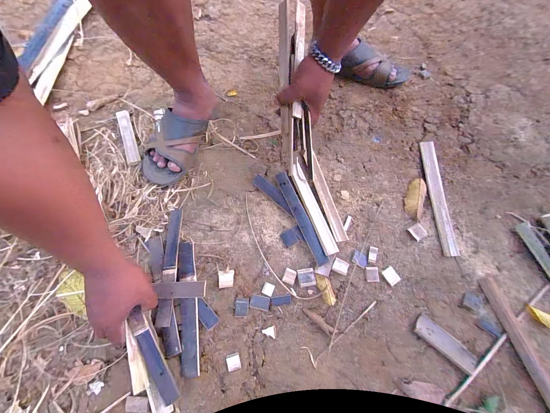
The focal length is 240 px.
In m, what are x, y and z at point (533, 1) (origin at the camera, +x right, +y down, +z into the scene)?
(0.970, -0.768, 0.904)

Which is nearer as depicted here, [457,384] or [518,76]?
[457,384]

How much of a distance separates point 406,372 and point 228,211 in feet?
1.403

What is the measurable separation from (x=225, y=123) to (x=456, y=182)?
0.555 m

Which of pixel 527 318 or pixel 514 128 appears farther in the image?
pixel 514 128

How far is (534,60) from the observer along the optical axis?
0.731m

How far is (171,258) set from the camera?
455 millimetres

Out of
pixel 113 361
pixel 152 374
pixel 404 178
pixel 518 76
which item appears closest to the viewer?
pixel 152 374

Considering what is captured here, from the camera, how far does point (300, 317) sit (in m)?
0.435

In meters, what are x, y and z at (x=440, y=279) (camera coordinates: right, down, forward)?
(0.319, 0.140, 0.463)

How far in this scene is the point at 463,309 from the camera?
0.443 m

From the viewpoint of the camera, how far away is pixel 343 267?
17.56 inches

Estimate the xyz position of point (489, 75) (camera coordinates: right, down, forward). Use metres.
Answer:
(0.628, -0.384, 0.705)

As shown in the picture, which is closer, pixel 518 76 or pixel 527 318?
pixel 527 318

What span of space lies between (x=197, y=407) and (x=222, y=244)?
0.262 metres

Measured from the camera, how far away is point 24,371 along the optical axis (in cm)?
40.3

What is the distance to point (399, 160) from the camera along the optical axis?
1.833 ft

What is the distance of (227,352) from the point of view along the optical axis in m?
0.412

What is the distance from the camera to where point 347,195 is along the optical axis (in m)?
0.516

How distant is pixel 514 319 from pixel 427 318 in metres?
0.159

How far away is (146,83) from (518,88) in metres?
1.028

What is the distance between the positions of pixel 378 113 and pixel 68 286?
76.6 cm

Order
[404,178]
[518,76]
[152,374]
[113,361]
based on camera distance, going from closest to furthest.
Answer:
[152,374], [113,361], [404,178], [518,76]
